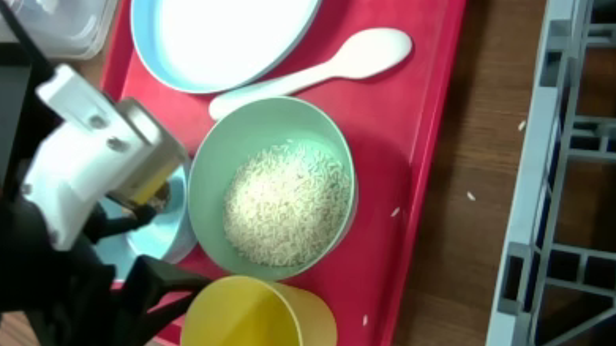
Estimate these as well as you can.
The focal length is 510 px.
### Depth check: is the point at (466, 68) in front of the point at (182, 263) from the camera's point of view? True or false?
true

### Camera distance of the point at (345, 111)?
14.3 inches

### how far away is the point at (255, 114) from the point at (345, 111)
2.5 inches

